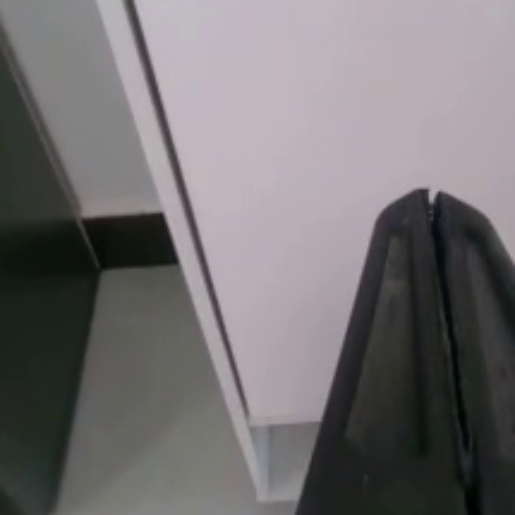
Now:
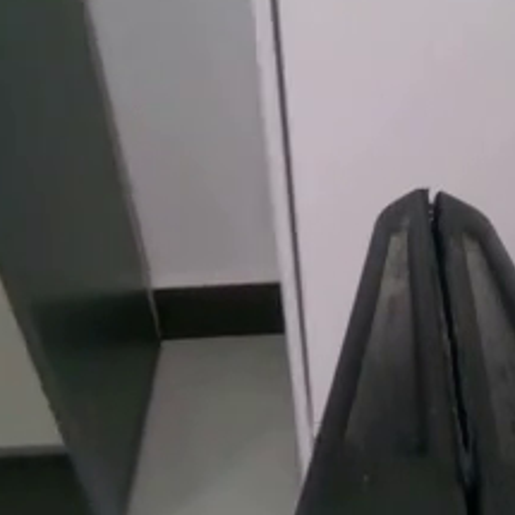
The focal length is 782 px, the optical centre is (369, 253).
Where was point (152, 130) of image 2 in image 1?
[57, 39]
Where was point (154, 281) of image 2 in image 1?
[83, 209]
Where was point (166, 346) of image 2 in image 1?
[107, 276]
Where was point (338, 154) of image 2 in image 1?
[245, 134]
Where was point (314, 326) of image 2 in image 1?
[240, 322]
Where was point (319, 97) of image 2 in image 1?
[209, 62]
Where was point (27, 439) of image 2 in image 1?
out of view
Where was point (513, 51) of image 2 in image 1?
out of view
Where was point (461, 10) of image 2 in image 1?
out of view
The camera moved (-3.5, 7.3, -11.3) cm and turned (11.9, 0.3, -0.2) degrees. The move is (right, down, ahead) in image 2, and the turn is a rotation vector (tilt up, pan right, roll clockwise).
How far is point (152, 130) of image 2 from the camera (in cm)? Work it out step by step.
Match in image 1: (57, 39)
Lens distortion: small
Without the rotation = (57, 39) rotated by (-11.9, -0.3, 0.2) degrees = (63, 205)
Disparity in x = 63 - 152 = -89 px
Pixels from centre = 63 - 369 = -306 px
Depth = (focal length * move right - pixels from centre * move ahead) / disparity = (782 * (-3.5) - (-306) * (-11.3)) / (-89) = (-2737 - 3457.8) / (-89) = -6194.8 / (-89) = 69.6 cm
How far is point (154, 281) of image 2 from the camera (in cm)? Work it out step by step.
Match in image 1: (83, 209)
Lens distortion: small
Without the rotation = (83, 209) rotated by (-11.9, -0.3, 0.2) degrees = (75, 371)
Disparity in y = 371 - 281 = 90 px
Pixels from centre = 371 - 253 = 118 px
Depth = (focal length * move down - pixels from centre * move ahead) / disparity = (782 * 7.3 - 118 * (-11.3)) / 90 = (5708.6 - (-1333.4)) / 90 = 7042 / 90 = 78.2 cm
